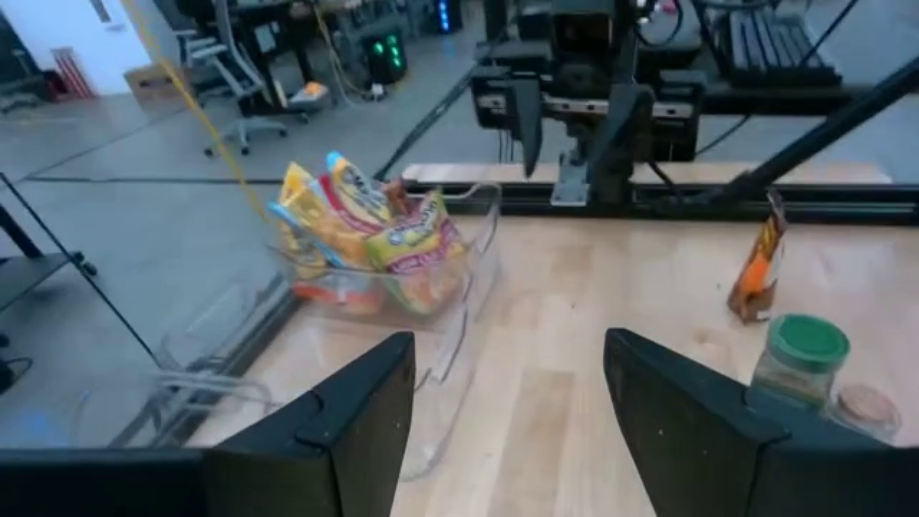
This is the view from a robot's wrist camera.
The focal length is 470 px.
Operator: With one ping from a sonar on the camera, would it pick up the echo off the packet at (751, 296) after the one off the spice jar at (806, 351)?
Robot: yes
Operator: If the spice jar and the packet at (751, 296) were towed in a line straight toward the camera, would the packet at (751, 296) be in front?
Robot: no
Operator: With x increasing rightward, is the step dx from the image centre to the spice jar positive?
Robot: yes
